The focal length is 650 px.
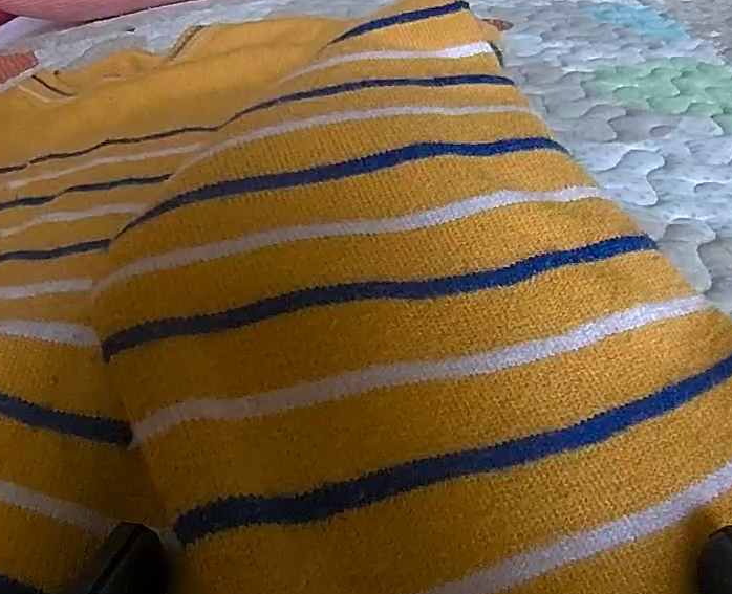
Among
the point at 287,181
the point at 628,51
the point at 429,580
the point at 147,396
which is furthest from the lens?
the point at 628,51

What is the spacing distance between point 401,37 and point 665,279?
0.420 ft

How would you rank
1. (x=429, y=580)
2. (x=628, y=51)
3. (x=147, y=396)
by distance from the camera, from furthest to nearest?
(x=628, y=51) > (x=147, y=396) > (x=429, y=580)

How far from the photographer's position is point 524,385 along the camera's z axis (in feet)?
0.388

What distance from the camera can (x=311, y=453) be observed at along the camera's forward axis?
4.05 inches

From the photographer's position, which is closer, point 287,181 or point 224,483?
point 224,483

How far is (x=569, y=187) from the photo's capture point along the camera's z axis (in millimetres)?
166

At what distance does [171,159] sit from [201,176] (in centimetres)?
8.9

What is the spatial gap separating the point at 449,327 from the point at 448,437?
0.086 ft

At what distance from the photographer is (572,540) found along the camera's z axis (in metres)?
0.095

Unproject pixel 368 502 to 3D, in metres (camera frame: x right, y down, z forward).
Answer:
(0.000, 0.032, 0.097)

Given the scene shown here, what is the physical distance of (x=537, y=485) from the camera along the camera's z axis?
102 mm

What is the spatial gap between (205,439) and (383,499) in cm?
3.1

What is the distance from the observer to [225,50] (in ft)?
1.088

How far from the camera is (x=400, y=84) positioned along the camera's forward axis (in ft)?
0.631

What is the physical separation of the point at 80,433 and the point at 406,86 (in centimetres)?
13.6

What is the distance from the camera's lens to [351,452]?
0.104 m

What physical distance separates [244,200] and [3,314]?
7.7cm

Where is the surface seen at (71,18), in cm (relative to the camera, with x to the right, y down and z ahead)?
(-31.0, -29.1, 57.7)

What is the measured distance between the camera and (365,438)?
0.348 ft

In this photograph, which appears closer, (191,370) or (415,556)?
(415,556)

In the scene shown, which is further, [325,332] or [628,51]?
[628,51]

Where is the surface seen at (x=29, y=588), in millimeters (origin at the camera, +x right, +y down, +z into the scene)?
(-60, 49, 93)
